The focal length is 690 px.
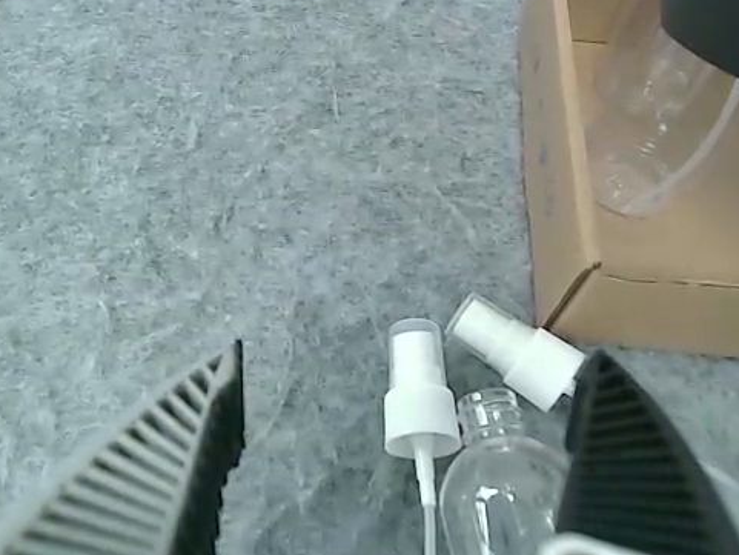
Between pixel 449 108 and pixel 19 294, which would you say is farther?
pixel 449 108

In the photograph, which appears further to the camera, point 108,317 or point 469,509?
point 108,317

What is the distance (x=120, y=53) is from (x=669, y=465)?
28.8 centimetres

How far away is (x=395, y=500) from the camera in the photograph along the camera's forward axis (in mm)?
221

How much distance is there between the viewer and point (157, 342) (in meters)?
0.24

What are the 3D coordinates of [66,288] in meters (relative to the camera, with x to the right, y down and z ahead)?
(-0.111, 0.004, 0.249)

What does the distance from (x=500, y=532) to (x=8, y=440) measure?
15.8 centimetres

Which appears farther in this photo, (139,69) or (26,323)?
(139,69)

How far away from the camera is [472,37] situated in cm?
32.4

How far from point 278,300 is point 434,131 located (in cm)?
10.2

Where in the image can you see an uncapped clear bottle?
(498,494)

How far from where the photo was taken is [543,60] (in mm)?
269

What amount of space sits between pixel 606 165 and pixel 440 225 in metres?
0.08

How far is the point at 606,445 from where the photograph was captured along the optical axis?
4.19 inches

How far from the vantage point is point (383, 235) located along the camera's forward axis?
0.876ft

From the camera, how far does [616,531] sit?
0.298 feet

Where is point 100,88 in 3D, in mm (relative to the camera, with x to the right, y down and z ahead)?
(-118, -83, 296)

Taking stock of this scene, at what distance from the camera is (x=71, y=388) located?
0.23 m
